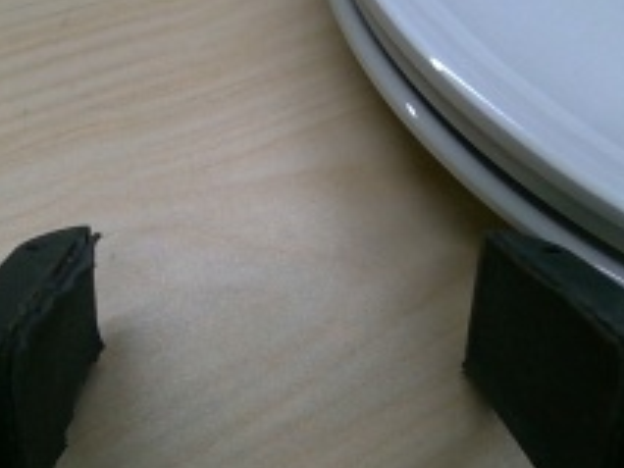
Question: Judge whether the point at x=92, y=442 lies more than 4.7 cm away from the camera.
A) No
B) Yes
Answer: B

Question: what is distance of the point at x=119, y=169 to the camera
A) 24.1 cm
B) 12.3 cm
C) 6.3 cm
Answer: B

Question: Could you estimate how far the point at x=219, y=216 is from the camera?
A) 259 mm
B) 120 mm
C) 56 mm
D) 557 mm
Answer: B

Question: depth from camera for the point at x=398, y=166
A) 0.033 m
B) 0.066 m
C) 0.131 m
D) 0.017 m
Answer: C

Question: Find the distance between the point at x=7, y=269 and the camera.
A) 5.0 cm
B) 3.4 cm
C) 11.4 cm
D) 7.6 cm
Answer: D

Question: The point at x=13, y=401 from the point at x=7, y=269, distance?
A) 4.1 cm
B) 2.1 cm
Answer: B

